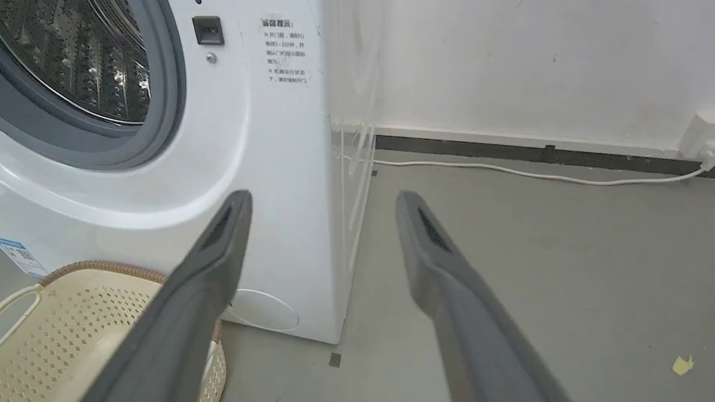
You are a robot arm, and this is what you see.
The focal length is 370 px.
Operator: Of the spot at pixel x=586, y=346 and the spot at pixel x=386, y=250, which one is farther from the camera?
A) the spot at pixel x=386, y=250
B) the spot at pixel x=586, y=346
Robot: A) the spot at pixel x=386, y=250
Operator: When you look at this photo, can you tell me which of the two, the spot at pixel x=641, y=127 or the spot at pixel x=238, y=157, is positioned farther away from the camera that took it?
A) the spot at pixel x=641, y=127
B) the spot at pixel x=238, y=157
Robot: A) the spot at pixel x=641, y=127
Operator: How far away from the viewer does the spot at pixel x=76, y=138 sit?
A) 15.3 cm
B) 69.0 cm
C) 25.3 cm
D) 41.8 cm
Robot: D) 41.8 cm
Operator: What's the camera depth reading for the spot at pixel x=204, y=130?
A) 33.7 cm
B) 19.8 cm
Robot: A) 33.7 cm
Operator: Between the spot at pixel x=641, y=127 and the spot at pixel x=76, y=138, what's the distance?
A) 102.7 cm
B) 12.7 cm
C) 25.5 cm
D) 51.2 cm
Robot: A) 102.7 cm
Operator: distance camera the spot at pixel x=206, y=5
A) 25.5 cm
B) 43.4 cm
Robot: A) 25.5 cm
